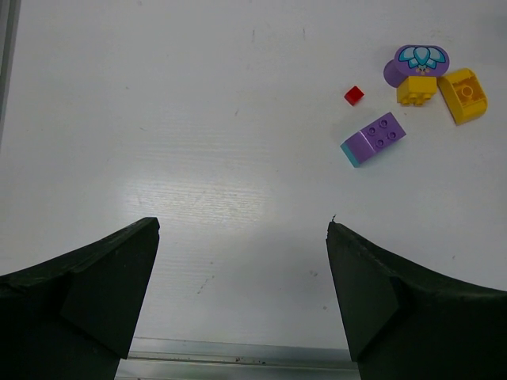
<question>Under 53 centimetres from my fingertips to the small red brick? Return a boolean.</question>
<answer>True</answer>
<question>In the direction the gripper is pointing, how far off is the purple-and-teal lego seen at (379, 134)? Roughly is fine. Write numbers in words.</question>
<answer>Eighteen centimetres.</answer>
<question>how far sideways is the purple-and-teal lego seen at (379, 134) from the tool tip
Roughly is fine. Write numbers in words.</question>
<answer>Fourteen centimetres to the right.</answer>
